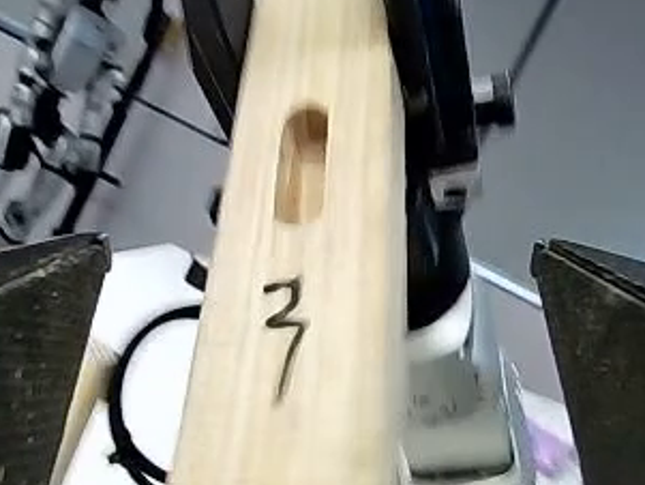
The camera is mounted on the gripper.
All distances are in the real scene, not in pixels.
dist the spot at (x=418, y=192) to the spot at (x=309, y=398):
104 millimetres
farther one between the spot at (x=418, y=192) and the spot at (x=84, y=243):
the spot at (x=418, y=192)
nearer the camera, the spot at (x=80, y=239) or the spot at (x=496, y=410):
the spot at (x=80, y=239)
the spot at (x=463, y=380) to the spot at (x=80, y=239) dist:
217 millimetres
